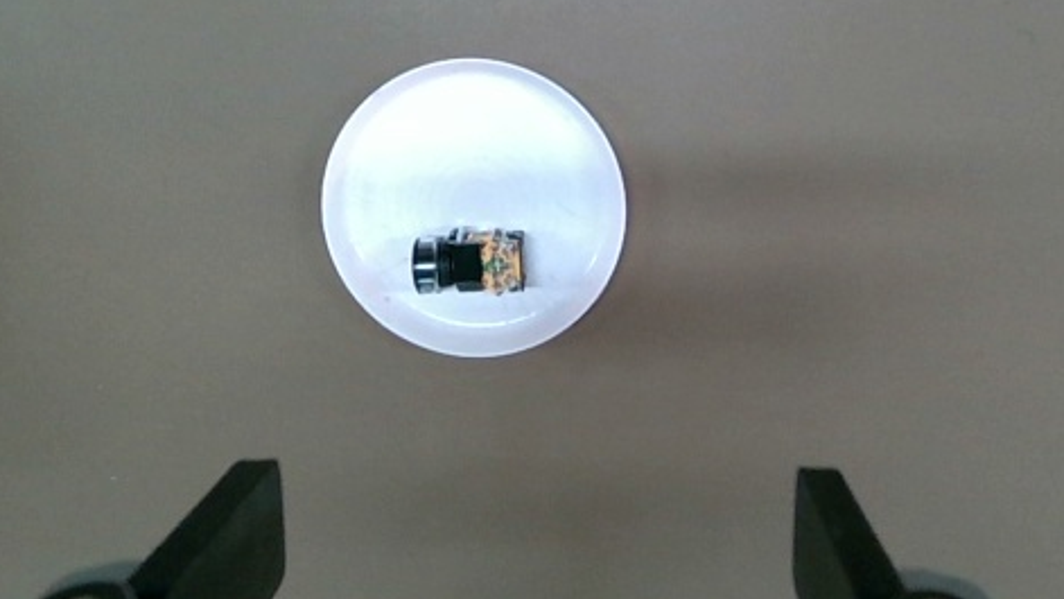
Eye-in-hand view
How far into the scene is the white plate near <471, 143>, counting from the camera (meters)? 0.538m
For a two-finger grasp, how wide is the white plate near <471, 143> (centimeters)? 18.5cm
